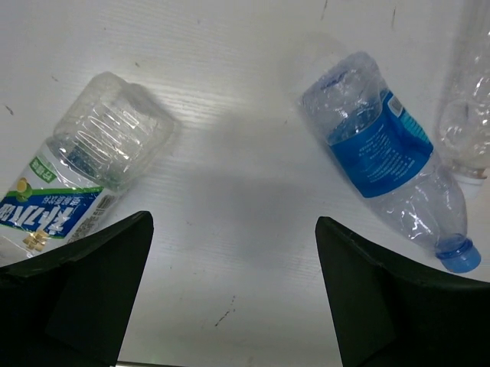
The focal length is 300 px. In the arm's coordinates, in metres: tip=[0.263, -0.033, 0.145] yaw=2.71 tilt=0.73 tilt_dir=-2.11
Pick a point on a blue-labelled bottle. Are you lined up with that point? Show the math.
Blue-labelled bottle: pixel (383, 151)
Where the gripper would land if lowered vertically: (225, 181)
Offset right in the picture ≈ 0.126 m
Offset up in the picture ≈ 0.030 m
Picture right, in the arm's axes = (cos(yaw), sin(yaw)) = (cos(2.71), sin(2.71)) = (-0.908, 0.418)
Picture up, in the arm's axes = (-sin(yaw), cos(yaw)) = (-0.418, -0.908)
Move = offset right × picture right + offset up × picture up = 0.126 × (-0.908, 0.418) + 0.030 × (-0.418, -0.908) = (-0.127, 0.025) m
Target = tip + move = (0.263, -0.033) + (-0.127, 0.025) = (0.136, -0.008) m
Length of the move = √((-0.127)² + 0.025²) = 0.129 m
Lined up (within 0.02 m)? 0.129 ≥ 0.02, so no
